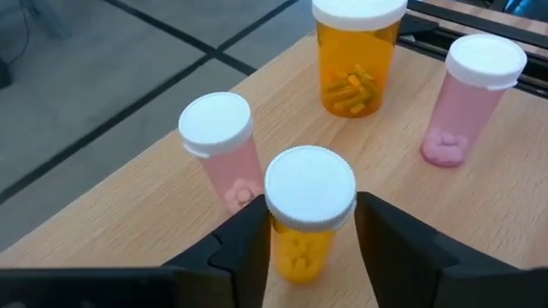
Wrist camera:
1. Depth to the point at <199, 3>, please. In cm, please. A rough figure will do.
Its depth is about 239 centimetres.
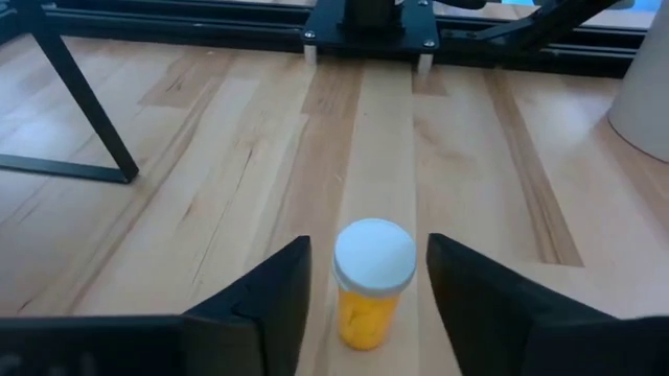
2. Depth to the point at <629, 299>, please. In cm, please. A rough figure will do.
Its depth is about 16 centimetres.
